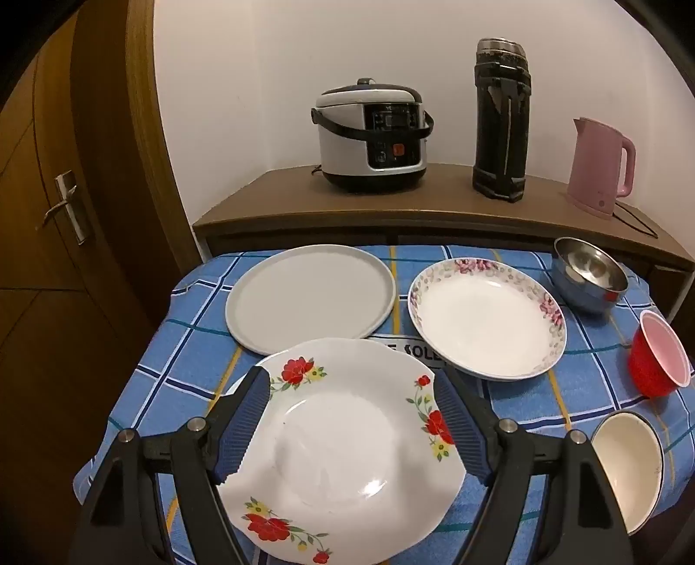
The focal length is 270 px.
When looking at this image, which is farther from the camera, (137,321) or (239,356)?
(137,321)

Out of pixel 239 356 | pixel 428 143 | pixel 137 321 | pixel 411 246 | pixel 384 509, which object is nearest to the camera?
pixel 384 509

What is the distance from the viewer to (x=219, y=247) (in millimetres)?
485

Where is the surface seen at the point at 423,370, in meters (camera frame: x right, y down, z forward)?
(0.056, 0.054, 0.193)

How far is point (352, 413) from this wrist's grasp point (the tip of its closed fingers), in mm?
85

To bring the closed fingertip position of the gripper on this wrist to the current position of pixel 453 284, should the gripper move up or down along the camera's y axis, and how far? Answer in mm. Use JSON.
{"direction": "up", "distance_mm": 52}

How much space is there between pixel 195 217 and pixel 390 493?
53.8 centimetres

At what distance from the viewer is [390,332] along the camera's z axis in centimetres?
26.4

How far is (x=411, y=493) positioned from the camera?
13.5 centimetres

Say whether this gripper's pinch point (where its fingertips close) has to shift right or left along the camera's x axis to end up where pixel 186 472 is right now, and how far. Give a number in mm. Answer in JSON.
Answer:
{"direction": "left", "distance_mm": 42}

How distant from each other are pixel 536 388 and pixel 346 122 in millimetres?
449

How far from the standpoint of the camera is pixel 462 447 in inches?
3.03

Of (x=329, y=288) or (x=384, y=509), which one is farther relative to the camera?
(x=329, y=288)

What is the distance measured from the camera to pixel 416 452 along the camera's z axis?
15.9 cm

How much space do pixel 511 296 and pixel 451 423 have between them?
0.820 ft

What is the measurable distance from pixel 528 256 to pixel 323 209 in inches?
13.51

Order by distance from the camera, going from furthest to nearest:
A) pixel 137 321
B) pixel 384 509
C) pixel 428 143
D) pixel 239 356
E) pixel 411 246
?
pixel 428 143, pixel 137 321, pixel 411 246, pixel 239 356, pixel 384 509

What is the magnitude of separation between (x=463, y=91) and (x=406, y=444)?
2.672 feet

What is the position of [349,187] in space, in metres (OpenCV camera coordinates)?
(0.000, -0.207, 0.469)

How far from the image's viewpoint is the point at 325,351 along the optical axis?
0.221 metres

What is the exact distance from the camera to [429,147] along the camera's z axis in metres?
0.654

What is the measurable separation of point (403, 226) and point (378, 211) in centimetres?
4.7

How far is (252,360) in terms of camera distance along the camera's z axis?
24.9cm

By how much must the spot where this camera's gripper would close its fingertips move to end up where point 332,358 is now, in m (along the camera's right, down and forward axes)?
(-0.014, 0.015, 0.088)

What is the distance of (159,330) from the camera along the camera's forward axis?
28.5 centimetres

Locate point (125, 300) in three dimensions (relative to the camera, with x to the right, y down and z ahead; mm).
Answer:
(-515, 2, 452)
